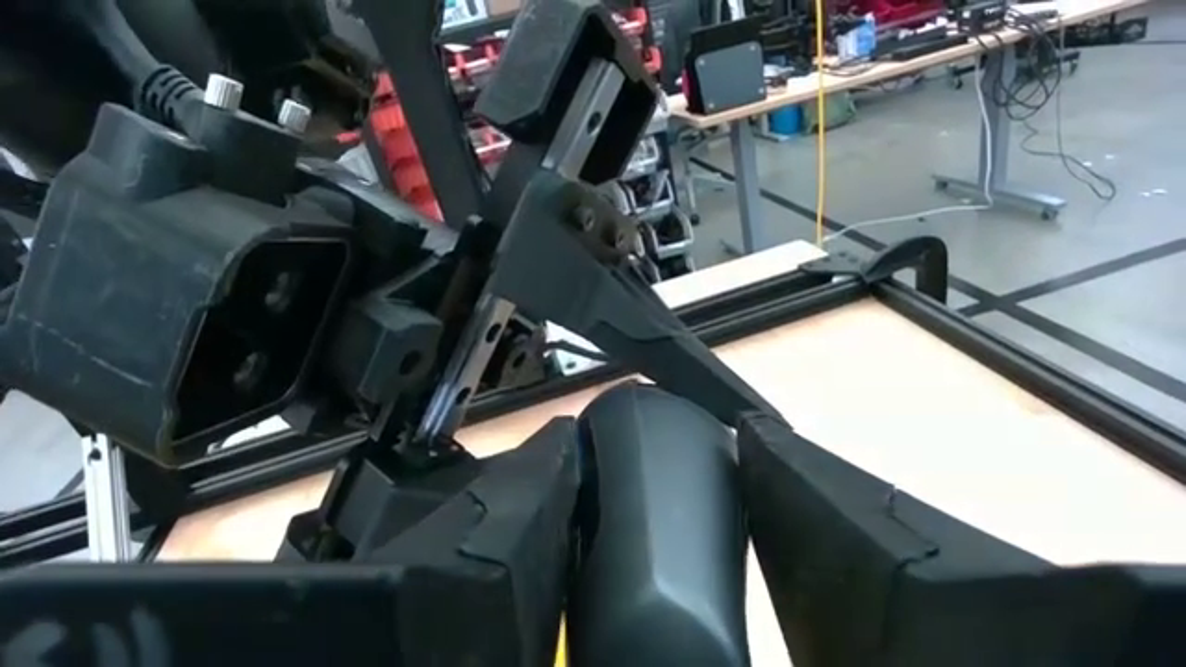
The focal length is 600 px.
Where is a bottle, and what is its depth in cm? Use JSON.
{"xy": [638, 445], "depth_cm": 9.8}
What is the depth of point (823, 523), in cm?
7.2
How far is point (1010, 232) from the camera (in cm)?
245.1
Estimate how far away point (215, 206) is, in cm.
11.2
